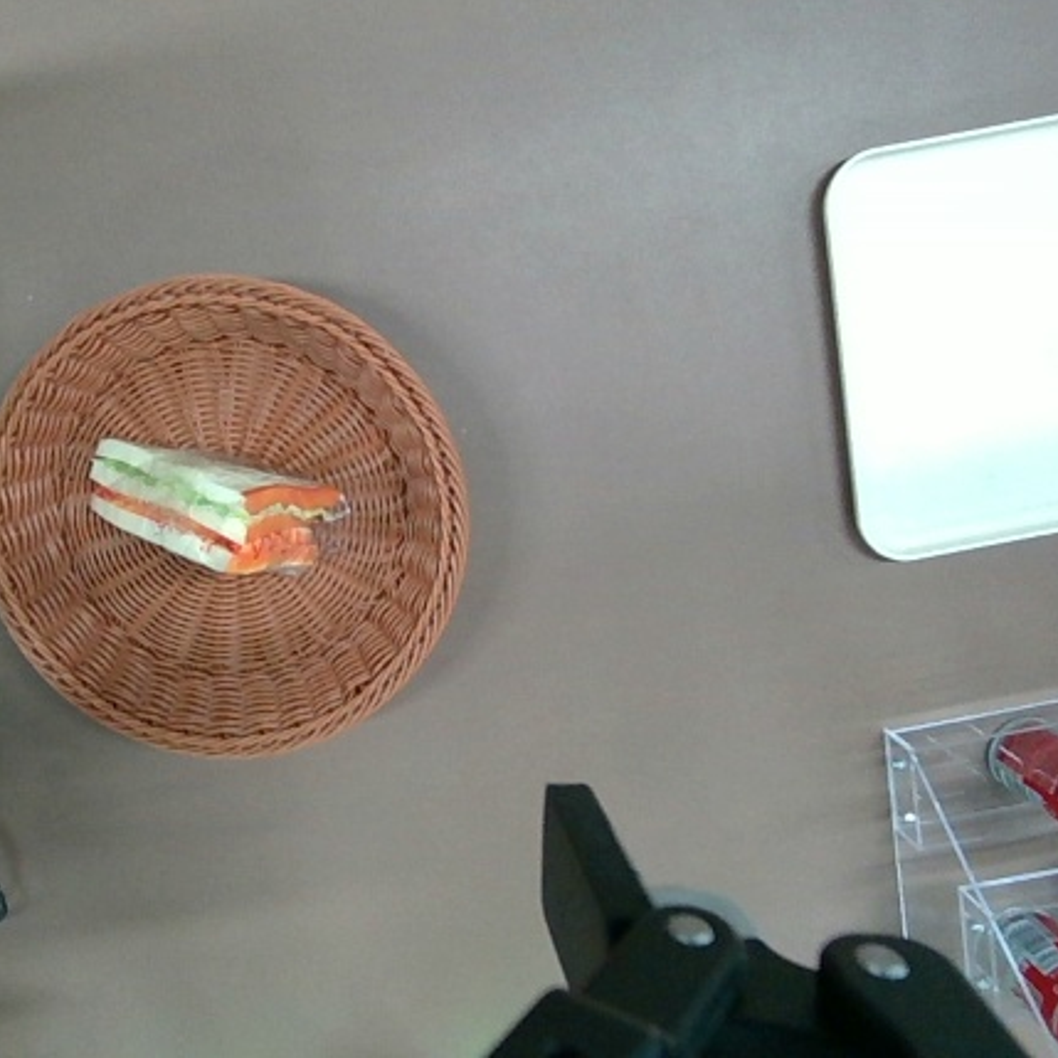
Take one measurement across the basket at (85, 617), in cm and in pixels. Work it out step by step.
Real size ≈ 29.1 cm
Edges: (221, 277), (221, 755)
Size in pixels = 755 − 277 = 478 px
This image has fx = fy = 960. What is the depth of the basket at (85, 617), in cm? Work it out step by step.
Depth = focal length × real size / size in pixels = 960 × 29.1 / 478 = 58.4 cm
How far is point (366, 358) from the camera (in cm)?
56.1
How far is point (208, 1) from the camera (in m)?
0.576
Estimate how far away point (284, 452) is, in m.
0.606
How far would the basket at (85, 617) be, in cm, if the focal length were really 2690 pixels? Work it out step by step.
Depth = focal length × real size / size in pixels = 2690 × 29.1 / 478 = 163.8 cm
